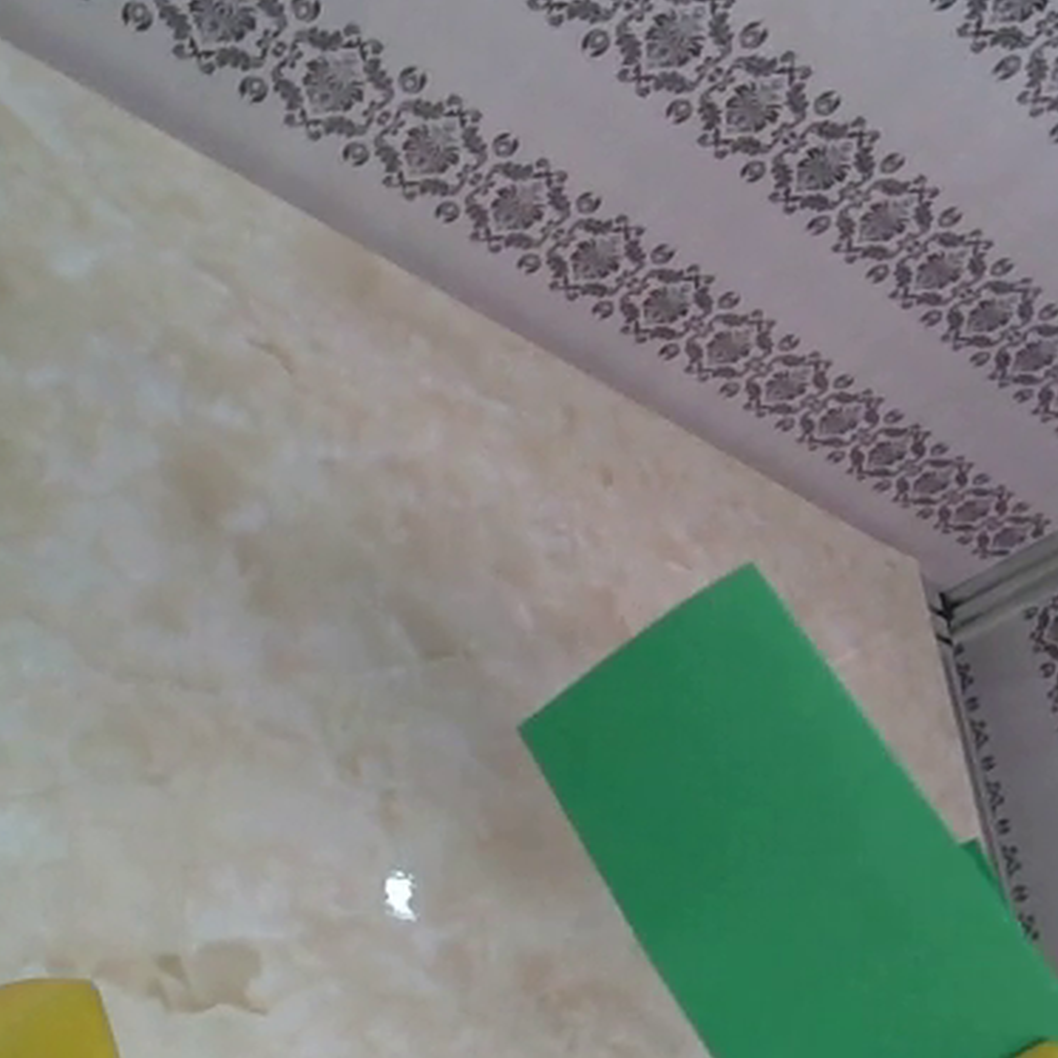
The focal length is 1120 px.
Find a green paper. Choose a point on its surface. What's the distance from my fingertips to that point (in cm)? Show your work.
Where the fingertips would meet: at (672, 1044), depth ≈ 9.4 cm
Green paper: at (860, 982), depth ≈ 30.4 cm
Forward = object depth - fingertip depth = 30.4 - 9.4 = 21.0 cm
Right of the fingertips ≈ 5.3 cm
Down from the fingertips ≈ 6.0 cm
Total distance = sqrt(forward^2 + right^2 + down^2) = sqrt(21.0^2 + 5.3^2 + 6.0^2) = 22.5 cm
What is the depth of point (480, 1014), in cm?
47.6
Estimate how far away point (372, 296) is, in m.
0.62
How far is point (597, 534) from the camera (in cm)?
67.6
